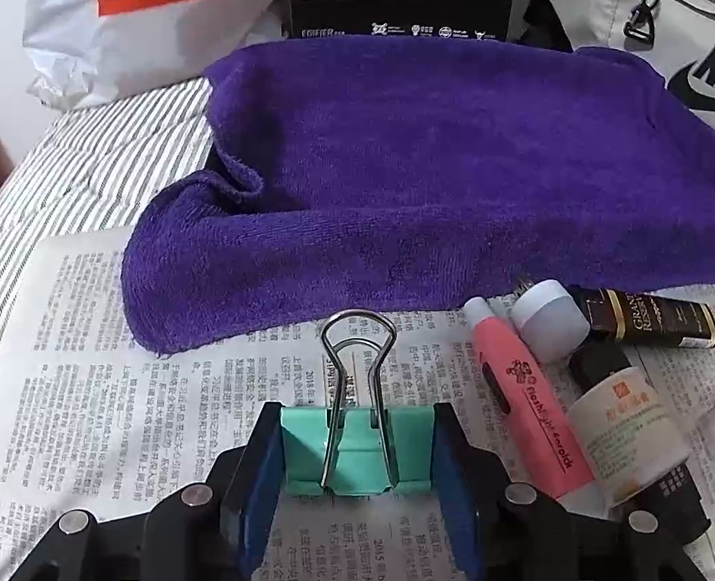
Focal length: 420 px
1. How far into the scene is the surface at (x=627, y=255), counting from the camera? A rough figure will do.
14 centimetres.
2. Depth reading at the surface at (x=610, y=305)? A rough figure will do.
14 centimetres.
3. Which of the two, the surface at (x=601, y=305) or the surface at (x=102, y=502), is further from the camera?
The surface at (x=601, y=305).
